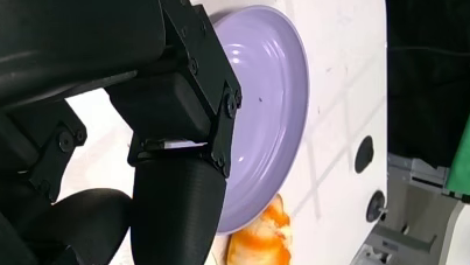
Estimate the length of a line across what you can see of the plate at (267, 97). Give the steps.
True size ≈ 19.2 cm
Edges: (261, 6), (263, 208)
Apparent size = √((263 - 261)² + (208 - 6)²) = 202 px
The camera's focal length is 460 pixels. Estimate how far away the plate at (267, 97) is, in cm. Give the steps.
Depth = focal length × true size / apparent size = 460 × 19.2 / 202 = 43.7 cm
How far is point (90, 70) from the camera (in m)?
0.079
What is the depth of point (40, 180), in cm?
12.1
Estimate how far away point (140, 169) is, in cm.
12.8
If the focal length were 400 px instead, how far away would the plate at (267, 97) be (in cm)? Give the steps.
Depth = focal length × true size / apparent size = 400 × 19.2 / 202 = 38.0 cm
